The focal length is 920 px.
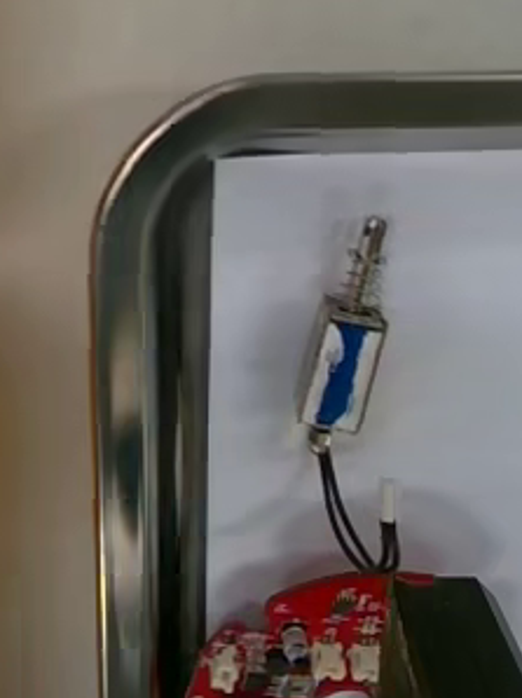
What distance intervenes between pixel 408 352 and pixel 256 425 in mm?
44

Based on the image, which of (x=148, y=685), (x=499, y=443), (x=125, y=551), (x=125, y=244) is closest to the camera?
(x=125, y=244)

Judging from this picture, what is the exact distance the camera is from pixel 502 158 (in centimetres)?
22.9

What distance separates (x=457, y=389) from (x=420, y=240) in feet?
0.145

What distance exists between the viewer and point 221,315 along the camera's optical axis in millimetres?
230

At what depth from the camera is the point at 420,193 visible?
8.99 inches

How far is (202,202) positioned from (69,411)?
64 millimetres

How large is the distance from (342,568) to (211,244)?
0.103 metres

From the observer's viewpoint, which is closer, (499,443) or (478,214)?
(478,214)

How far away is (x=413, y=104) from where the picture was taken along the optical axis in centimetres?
18.9

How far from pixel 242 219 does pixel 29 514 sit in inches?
3.74

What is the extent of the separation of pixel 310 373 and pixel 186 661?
96mm

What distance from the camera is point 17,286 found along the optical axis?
8.61 inches

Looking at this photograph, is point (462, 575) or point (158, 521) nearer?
point (158, 521)

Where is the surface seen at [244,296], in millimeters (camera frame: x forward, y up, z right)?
(229, 13, -4)

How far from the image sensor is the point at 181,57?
204 millimetres

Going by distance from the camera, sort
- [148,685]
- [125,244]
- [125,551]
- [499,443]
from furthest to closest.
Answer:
1. [499,443]
2. [148,685]
3. [125,551]
4. [125,244]

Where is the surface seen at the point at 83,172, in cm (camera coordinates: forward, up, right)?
(21.0, 4.1, -4.2)

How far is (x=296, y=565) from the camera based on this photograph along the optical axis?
267mm

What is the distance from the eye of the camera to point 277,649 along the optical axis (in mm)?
261

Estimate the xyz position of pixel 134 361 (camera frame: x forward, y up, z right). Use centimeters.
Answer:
(20.2, -0.2, -2.7)

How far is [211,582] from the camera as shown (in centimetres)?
26.3
